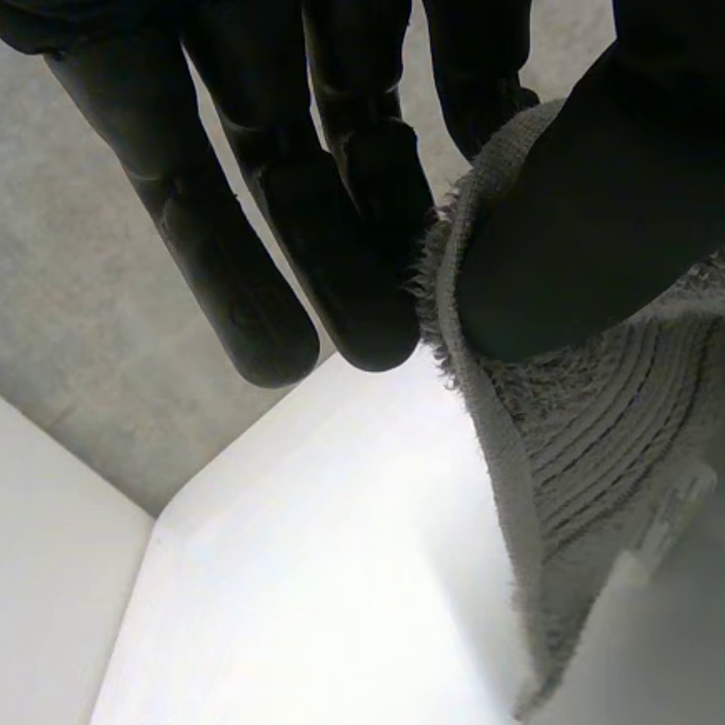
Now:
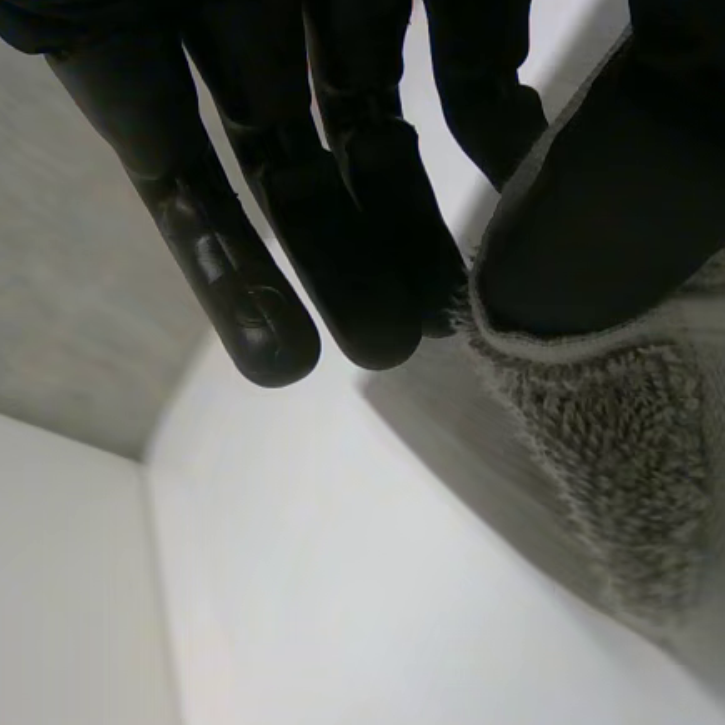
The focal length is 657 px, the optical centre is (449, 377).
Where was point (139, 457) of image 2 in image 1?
[156, 512]
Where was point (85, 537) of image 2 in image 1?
[60, 586]
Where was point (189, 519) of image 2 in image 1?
[168, 602]
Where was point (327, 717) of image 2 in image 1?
out of view
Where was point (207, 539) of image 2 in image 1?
[173, 634]
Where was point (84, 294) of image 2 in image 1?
[162, 338]
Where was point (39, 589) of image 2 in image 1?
out of view
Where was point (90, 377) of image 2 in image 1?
[139, 418]
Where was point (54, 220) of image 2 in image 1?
[159, 263]
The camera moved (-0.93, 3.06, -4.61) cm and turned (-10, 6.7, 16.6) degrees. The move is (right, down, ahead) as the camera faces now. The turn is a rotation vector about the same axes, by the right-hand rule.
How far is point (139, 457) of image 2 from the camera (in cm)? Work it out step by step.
In image 1: (156, 512)
Lens distortion: small
With the camera's turn undone = (156, 512) rotated by (10, -6.7, -16.6) degrees = (108, 492)
Disparity in y = 492 - 457 = 35 px
Pixels from centre = 492 - 377 = 115 px
Depth = (focal length * move down - pixels from centre * move ahead) / disparity = (657 * 3.06 - 115 * (-4.61)) / 35 = (2010.42 - (-530.15)) / 35 = 2540.57 / 35 = 72.6 cm
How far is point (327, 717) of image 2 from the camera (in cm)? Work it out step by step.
In image 1: out of view, so can't triangulate
Depth: about 32.0 cm
